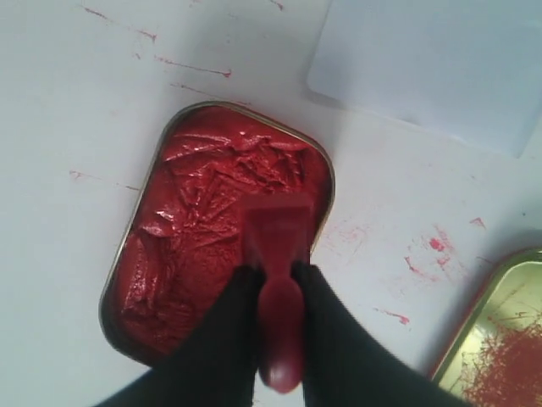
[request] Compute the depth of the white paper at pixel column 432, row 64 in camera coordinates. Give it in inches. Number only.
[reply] 7.6
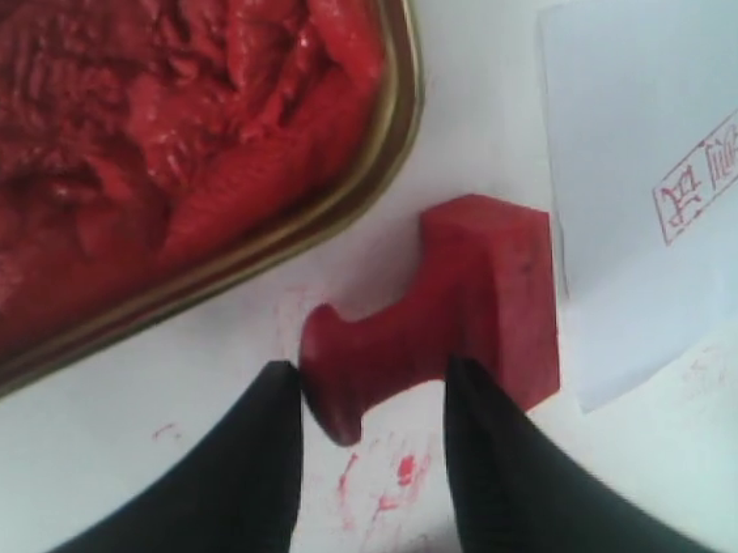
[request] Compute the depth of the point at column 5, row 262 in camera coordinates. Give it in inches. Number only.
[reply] 3.6
